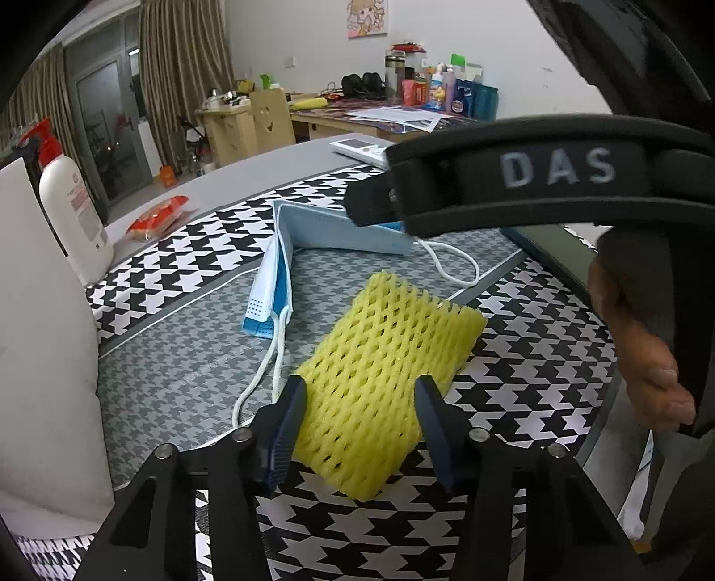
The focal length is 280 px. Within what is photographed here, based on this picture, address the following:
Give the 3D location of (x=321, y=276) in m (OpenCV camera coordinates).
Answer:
(-0.026, -0.024, 0.187)

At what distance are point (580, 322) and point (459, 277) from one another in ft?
0.343

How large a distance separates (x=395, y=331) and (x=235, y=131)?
181.7 centimetres

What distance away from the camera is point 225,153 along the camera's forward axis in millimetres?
1842

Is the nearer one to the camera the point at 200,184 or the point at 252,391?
the point at 252,391

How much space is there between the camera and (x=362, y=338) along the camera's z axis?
0.450 ft

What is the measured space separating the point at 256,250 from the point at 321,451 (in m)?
0.165

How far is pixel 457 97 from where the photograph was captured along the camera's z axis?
728 millimetres

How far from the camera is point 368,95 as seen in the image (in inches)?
35.71

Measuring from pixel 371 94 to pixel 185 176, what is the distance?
8.595 ft

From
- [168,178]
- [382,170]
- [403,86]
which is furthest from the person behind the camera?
[168,178]

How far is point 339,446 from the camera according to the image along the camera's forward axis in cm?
10.3

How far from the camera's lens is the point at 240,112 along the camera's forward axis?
1189 mm

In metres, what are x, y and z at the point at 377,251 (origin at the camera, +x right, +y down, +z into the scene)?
(0.013, -0.044, 0.198)

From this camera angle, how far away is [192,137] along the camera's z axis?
201.3cm

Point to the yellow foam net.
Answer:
(380,380)

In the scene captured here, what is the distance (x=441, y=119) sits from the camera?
61.9 centimetres

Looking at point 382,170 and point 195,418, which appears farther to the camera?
point 382,170
